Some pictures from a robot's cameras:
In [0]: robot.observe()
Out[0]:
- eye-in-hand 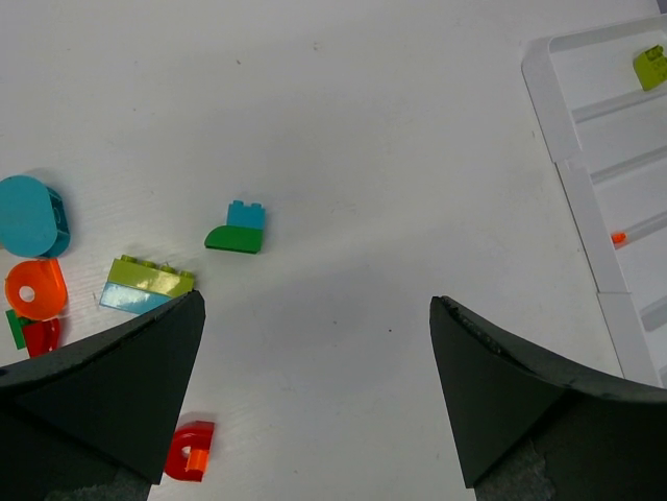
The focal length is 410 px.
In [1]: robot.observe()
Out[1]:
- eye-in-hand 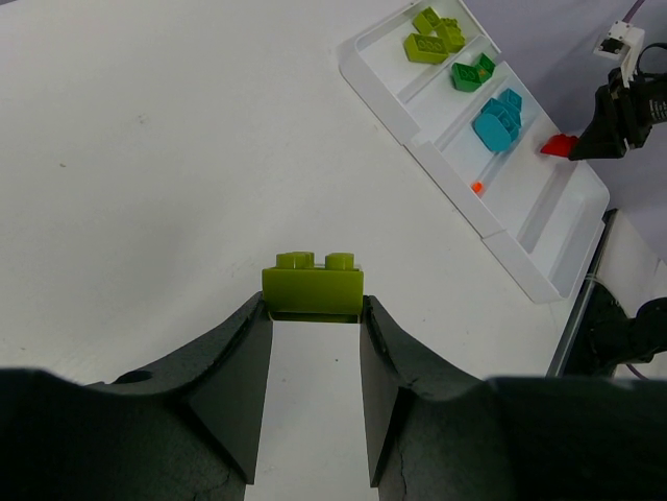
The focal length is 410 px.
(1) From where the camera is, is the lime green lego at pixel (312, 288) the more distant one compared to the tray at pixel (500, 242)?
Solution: No
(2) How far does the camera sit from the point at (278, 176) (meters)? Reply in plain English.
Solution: That's 0.438 m.
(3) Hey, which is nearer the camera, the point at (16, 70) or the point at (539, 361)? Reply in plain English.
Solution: The point at (16, 70) is closer to the camera.
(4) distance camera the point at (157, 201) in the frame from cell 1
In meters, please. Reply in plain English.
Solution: Estimated at 0.372 m.
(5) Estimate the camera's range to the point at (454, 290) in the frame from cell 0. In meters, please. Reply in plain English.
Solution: About 0.439 m.
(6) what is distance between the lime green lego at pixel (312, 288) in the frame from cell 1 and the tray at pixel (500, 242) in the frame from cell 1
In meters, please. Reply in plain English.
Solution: Around 0.478 m, point to point.
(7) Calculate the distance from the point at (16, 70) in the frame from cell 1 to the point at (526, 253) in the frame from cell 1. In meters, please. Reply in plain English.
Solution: Straight line: 0.580 m.
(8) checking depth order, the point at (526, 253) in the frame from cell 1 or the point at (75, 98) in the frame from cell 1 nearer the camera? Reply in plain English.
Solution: the point at (75, 98) in the frame from cell 1
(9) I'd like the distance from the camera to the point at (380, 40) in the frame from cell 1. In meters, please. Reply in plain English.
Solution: I'd estimate 0.574 m.
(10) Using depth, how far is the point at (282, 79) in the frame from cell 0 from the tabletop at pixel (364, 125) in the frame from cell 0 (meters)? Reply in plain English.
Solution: About 0.094 m.
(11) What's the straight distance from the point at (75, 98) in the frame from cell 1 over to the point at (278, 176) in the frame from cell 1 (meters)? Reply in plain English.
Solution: About 0.198 m, straight-line.
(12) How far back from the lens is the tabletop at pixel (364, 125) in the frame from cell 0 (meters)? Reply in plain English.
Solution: Depth: 0.426 m.
